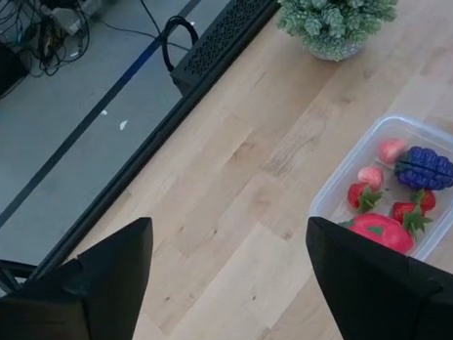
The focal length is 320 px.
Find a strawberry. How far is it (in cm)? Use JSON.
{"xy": [362, 198], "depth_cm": 36.8}
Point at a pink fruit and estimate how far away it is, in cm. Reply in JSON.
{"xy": [371, 174], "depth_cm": 38.2}
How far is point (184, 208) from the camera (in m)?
0.47
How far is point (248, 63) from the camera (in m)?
0.53
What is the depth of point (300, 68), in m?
0.50
